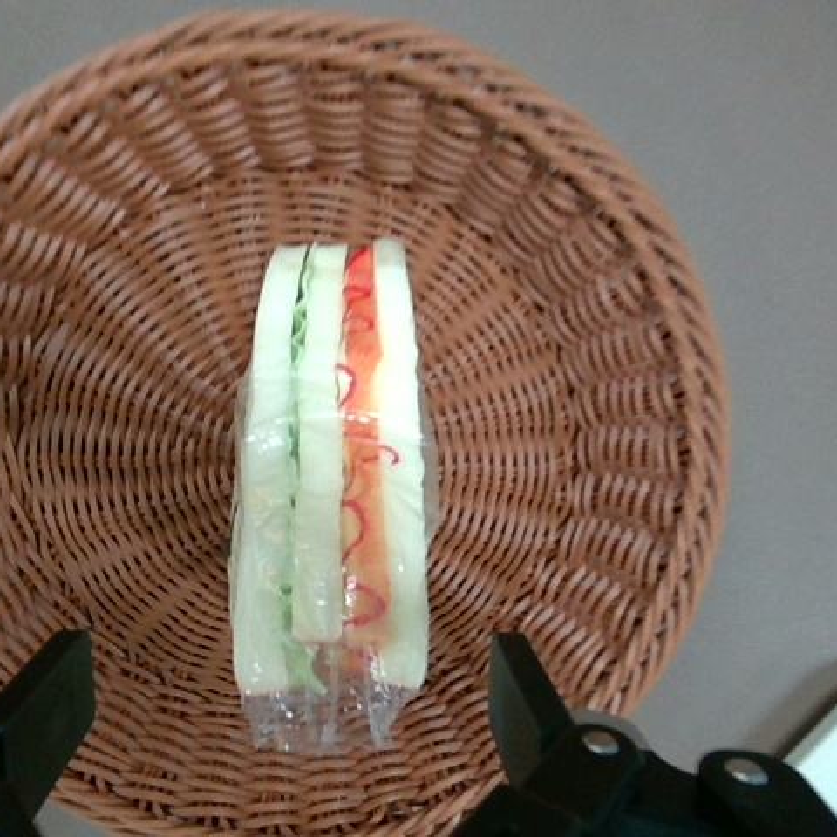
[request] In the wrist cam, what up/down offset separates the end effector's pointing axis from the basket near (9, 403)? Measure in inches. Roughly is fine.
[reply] I'd say 2 in up.
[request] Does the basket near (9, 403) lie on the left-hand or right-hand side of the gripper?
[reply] I'm going with left.
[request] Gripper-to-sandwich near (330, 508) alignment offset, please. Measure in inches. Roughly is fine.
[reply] 0 in to the right and 1 in up should do it.
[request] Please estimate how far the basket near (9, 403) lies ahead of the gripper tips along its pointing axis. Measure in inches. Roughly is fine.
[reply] Roughly 4 in.
